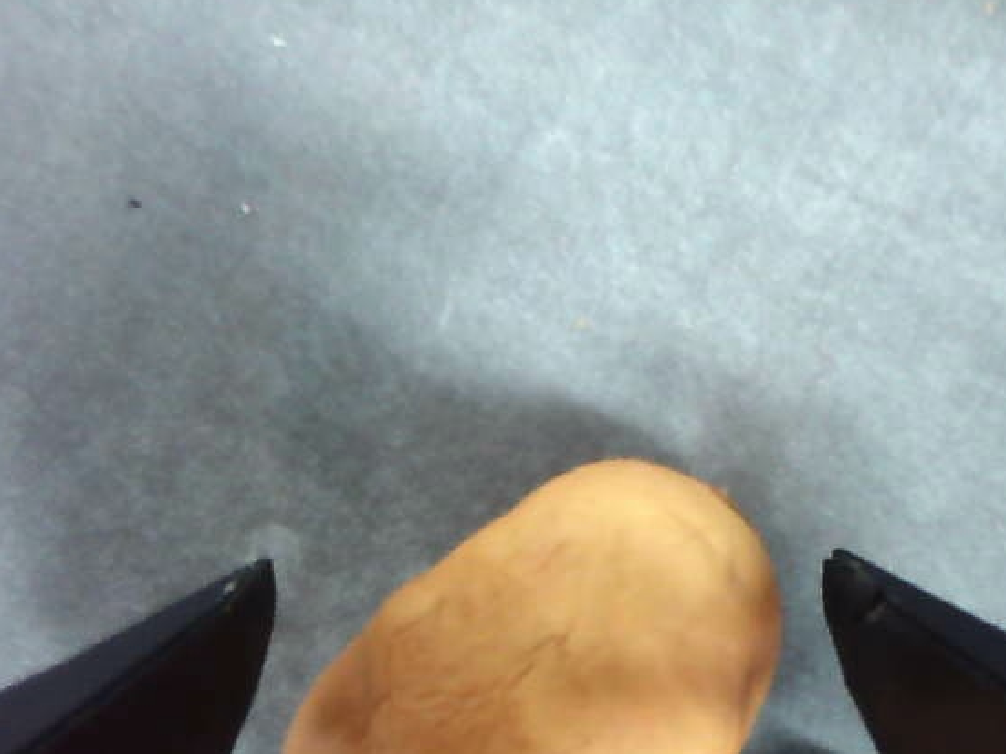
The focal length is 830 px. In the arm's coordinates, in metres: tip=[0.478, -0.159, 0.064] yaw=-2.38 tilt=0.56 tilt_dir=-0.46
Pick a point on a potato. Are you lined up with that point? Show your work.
Potato: pixel (546, 678)
Spot straight below the gripper: (550, 581)
Error right in the image: about 0.003 m
Error up in the image: about -0.013 m
Image right, in the arm's axes = (cos(yaw), sin(yaw)) = (cos(-2.38), sin(-2.38)) = (-0.724, -0.690)
Image up, in the arm's axes = (-sin(yaw), cos(yaw)) = (0.690, -0.724)
Move = error right * image right + error up * image up = 0.003 * (-0.724, -0.690) + (-0.013) * (0.690, -0.724) = (-0.011, 0.007) m
New position = tip + move = (0.478, -0.159) + (-0.011, 0.007) = (0.467, -0.152) m
Distance to move = sqrt((-0.011)^2 + 0.007^2) = 0.013 m
Lined up (within 0.02 m)? 0.013 < 0.02, so yes
